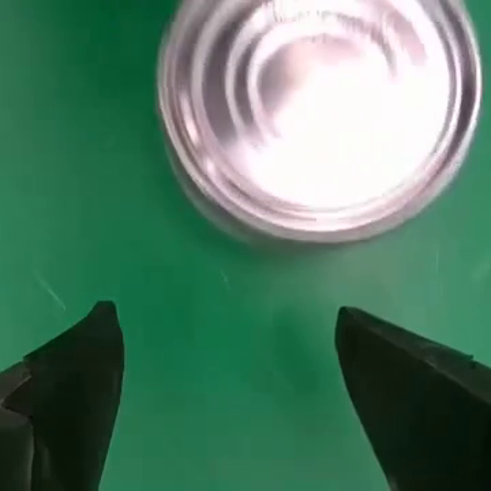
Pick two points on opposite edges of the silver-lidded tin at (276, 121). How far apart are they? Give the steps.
Real size ≈ 9.7 cm
Opposite edges: (164, 121), (475, 121)
Apparent size = 475 - 164 = 311 px
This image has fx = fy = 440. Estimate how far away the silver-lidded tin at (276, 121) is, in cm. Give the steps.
Depth = focal length · real size / apparent size = 440 · 9.7 / 311 = 13.7 cm
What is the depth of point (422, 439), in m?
0.074
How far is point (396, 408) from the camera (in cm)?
8.1
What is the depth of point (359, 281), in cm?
14.1
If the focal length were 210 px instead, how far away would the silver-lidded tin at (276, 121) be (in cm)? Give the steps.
Depth = focal length · real size / apparent size = 210 · 9.7 / 311 = 6.5 cm
